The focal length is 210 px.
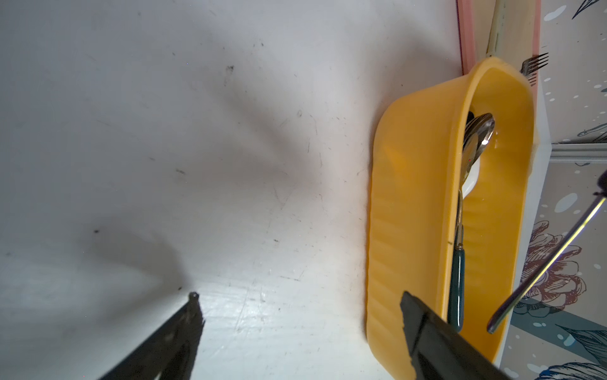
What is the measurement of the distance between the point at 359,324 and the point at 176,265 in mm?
163

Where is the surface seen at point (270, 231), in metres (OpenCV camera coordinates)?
(-0.019, 0.025, 0.128)

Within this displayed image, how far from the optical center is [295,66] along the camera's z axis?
0.410 ft

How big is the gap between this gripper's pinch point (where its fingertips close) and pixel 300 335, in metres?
0.07

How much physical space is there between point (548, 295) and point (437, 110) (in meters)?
0.86

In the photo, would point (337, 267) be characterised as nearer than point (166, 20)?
No

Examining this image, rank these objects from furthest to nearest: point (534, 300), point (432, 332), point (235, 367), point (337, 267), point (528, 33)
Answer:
point (534, 300), point (528, 33), point (337, 267), point (235, 367), point (432, 332)

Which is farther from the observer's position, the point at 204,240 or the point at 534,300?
the point at 534,300

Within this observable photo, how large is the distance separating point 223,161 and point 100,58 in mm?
57

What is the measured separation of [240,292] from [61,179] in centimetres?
9.1

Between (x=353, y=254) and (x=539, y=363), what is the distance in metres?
0.84

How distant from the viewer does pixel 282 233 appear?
5.24 inches

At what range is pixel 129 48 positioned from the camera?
0.274 feet

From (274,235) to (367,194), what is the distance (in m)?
0.09

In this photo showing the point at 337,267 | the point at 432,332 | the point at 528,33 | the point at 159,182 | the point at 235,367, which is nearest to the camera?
the point at 432,332

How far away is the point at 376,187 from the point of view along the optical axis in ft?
0.54

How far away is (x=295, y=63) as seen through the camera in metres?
0.12

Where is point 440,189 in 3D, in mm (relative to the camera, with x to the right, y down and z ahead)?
(77, 2, 118)

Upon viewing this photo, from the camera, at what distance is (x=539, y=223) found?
2.117 feet

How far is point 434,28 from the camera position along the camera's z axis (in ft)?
0.67

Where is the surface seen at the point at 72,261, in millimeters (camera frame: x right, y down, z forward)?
(-88, 27, 81)

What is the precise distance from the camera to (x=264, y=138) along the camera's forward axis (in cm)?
11.9

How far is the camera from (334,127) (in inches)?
5.77

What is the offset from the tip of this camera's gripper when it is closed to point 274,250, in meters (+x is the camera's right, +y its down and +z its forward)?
(-0.017, -0.014, 0.036)

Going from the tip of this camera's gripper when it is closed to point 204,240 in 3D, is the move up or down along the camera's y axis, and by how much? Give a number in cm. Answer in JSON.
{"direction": "up", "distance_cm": 2.5}

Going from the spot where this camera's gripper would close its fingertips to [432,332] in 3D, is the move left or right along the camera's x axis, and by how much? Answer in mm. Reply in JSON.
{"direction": "right", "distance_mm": 45}

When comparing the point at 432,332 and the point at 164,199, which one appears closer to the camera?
the point at 432,332
